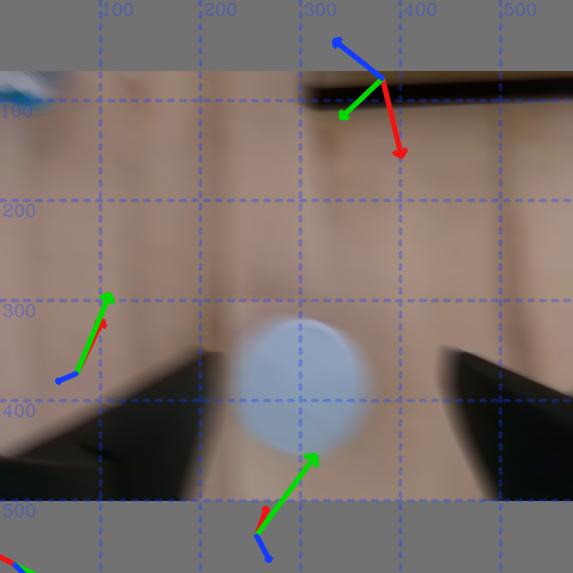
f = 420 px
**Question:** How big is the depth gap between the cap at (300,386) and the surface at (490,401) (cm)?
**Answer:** Roughly 3.0 cm

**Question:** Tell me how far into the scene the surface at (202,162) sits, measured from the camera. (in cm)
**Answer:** Roughly 19.9 cm

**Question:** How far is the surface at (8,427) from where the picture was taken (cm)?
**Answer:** Roughly 18.6 cm

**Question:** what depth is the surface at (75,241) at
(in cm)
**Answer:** Roughly 19.5 cm

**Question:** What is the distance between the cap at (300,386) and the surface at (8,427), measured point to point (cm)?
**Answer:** Roughly 14.9 cm

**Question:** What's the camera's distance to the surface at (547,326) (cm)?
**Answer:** Roughly 19.4 cm

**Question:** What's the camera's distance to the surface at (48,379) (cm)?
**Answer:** Roughly 18.8 cm

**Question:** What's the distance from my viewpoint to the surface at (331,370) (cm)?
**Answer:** Roughly 11.6 cm

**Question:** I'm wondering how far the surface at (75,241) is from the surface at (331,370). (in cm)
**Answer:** Roughly 14.1 cm

